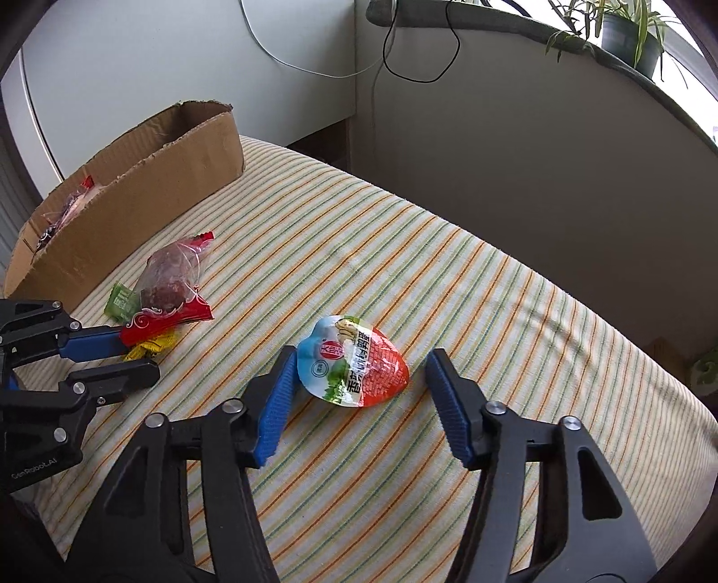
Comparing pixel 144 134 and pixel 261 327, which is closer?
pixel 261 327

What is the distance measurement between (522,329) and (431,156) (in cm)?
50.6

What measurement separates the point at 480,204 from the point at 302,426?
21.98 inches

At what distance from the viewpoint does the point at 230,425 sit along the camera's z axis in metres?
0.07

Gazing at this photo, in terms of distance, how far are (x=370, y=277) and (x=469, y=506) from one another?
12.6cm

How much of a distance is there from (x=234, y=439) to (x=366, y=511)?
6.4cm

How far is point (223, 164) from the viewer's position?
0.19m

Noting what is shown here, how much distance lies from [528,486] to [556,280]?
1.844ft

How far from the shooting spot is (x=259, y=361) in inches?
4.81

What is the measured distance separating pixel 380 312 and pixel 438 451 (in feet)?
0.24

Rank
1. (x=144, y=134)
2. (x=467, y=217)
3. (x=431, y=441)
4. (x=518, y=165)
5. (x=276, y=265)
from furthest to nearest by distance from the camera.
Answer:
1. (x=467, y=217)
2. (x=518, y=165)
3. (x=144, y=134)
4. (x=276, y=265)
5. (x=431, y=441)

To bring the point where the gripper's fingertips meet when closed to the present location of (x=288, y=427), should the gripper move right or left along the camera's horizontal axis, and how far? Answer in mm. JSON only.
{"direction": "left", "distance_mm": 32}

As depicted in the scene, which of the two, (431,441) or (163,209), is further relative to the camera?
(163,209)

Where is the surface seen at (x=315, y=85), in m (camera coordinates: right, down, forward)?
(-0.092, -0.407, 0.458)

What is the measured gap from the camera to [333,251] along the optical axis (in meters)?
0.16

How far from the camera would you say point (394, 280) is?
149mm

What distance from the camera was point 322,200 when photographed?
0.19m

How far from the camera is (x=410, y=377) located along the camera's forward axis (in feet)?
0.39

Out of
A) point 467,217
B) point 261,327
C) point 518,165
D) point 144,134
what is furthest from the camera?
point 467,217

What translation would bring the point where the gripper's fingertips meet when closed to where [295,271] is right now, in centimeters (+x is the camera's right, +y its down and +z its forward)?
(-3.8, -4.3, 2.4)

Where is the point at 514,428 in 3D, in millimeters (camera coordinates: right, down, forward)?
(44, 42, 63)

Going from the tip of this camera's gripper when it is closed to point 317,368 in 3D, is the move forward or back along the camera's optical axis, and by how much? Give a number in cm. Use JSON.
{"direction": "back", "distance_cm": 2.7}

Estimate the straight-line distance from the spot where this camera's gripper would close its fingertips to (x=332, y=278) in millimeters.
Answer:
47

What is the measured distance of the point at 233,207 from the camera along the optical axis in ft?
0.61

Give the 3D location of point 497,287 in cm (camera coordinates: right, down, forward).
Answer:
(7.9, 0.2, 14.5)

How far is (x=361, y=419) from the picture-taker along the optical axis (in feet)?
0.35

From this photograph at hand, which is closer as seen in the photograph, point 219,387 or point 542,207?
point 219,387
